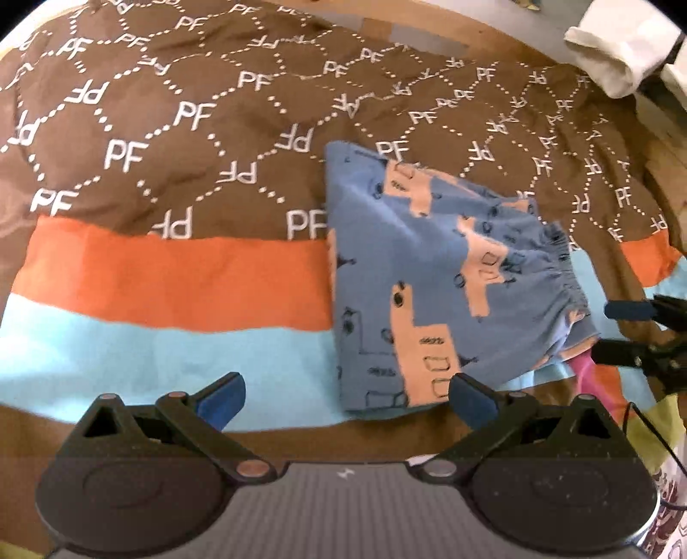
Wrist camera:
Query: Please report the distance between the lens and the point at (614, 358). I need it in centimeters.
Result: 15.6 cm
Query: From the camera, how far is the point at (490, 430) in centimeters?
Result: 7.4 cm
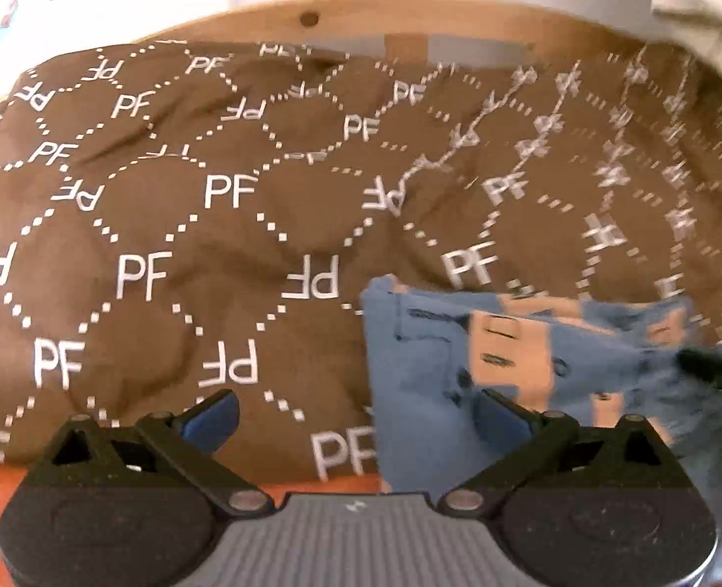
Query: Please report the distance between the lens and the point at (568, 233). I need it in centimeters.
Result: 21.1 cm
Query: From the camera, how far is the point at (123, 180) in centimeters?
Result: 19.0 cm
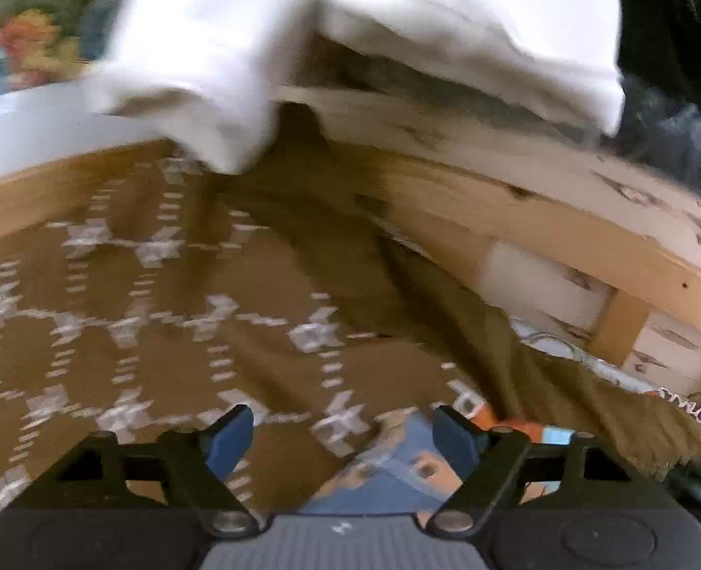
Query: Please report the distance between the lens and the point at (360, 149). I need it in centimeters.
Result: 40.5 cm
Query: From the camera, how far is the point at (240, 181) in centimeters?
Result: 29.8 cm
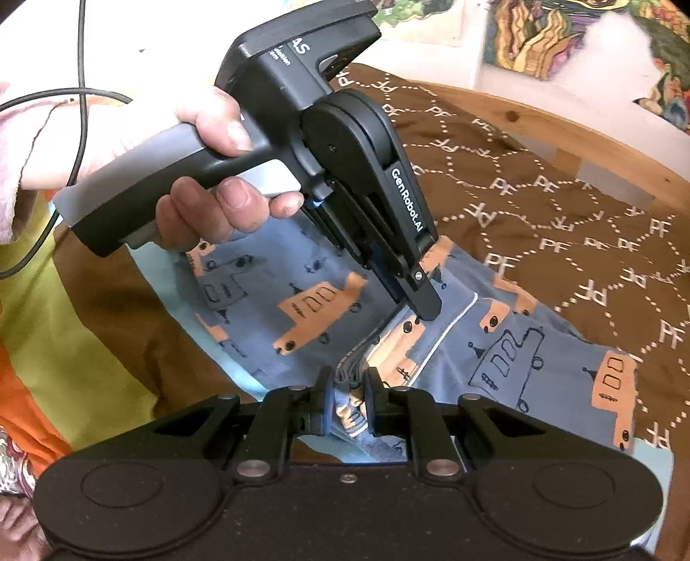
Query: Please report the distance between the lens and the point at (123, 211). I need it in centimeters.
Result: 11.8 cm
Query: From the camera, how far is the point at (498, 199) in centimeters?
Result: 36.4 cm
